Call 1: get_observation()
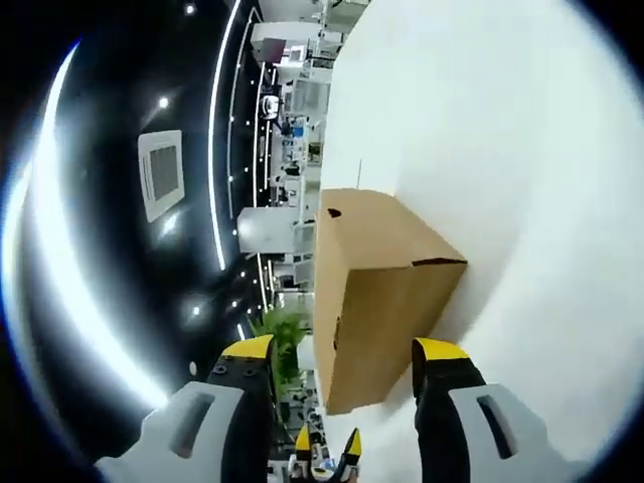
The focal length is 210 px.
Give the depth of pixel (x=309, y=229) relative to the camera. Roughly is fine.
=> 3.0 m.
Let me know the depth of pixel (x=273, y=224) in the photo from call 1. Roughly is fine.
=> 5.4 m.
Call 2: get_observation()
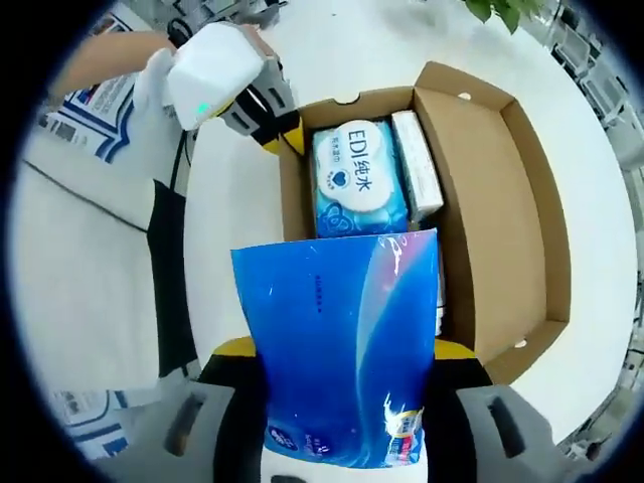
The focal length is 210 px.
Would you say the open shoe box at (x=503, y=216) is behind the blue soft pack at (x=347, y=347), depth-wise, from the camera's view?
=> Yes.
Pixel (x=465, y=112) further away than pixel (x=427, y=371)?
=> Yes.
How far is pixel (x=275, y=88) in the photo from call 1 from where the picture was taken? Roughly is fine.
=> 2.5 m.
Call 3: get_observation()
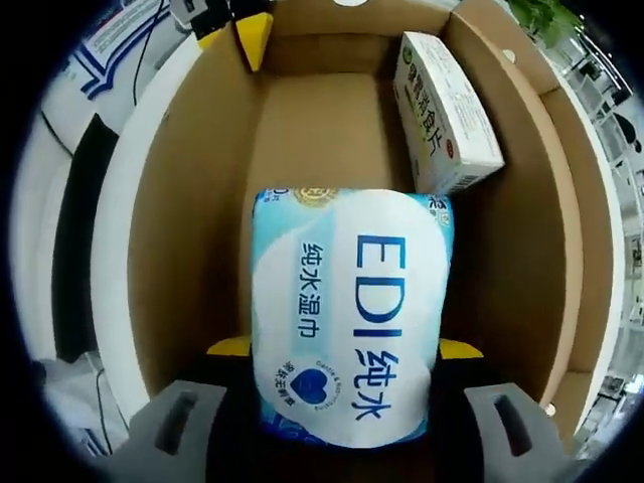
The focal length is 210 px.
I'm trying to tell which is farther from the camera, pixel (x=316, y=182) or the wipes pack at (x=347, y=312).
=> Pixel (x=316, y=182).
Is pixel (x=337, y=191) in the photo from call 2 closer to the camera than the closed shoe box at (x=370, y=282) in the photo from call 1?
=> No.
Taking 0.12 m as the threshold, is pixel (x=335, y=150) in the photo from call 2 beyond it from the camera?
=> Yes.
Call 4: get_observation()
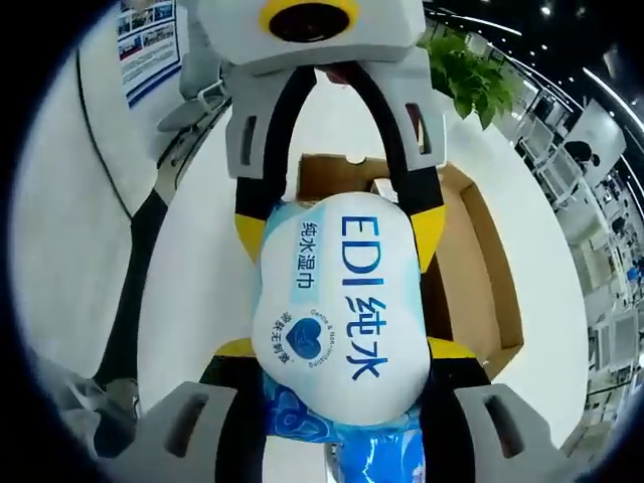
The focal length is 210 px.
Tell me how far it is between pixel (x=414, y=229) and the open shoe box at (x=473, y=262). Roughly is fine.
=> 0.2 m.
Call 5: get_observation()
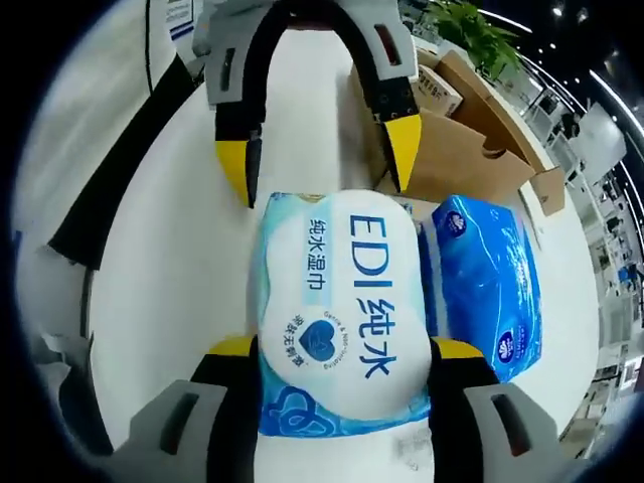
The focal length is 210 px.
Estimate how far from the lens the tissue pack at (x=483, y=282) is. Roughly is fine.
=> 0.1 m.
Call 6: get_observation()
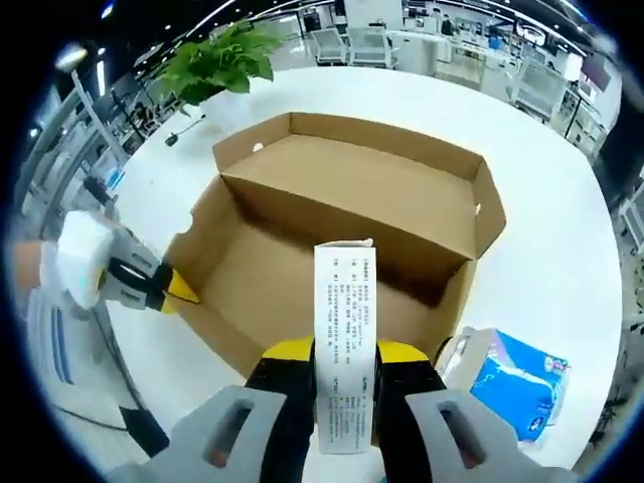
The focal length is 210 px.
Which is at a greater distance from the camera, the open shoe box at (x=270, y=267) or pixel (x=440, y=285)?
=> The open shoe box at (x=270, y=267).
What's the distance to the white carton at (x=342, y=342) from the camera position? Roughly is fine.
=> 0.1 m.
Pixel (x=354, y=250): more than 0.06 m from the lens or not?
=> Yes.
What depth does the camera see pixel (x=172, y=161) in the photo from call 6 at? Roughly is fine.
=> 0.5 m.
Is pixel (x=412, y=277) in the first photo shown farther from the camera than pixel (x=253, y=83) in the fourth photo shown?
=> Yes.
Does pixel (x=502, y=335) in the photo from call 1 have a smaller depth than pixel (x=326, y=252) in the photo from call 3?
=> No.
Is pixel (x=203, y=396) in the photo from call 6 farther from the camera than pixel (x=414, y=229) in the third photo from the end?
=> Yes.
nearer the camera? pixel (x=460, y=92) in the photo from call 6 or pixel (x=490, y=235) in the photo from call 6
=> Pixel (x=490, y=235) in the photo from call 6.
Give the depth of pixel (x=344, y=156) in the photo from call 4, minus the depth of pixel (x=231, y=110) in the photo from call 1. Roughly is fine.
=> -3.6 m.
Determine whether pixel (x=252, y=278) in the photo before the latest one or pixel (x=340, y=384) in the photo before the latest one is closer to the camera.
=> Pixel (x=340, y=384) in the photo before the latest one.
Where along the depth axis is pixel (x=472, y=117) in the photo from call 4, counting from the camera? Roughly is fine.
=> 0.7 m.
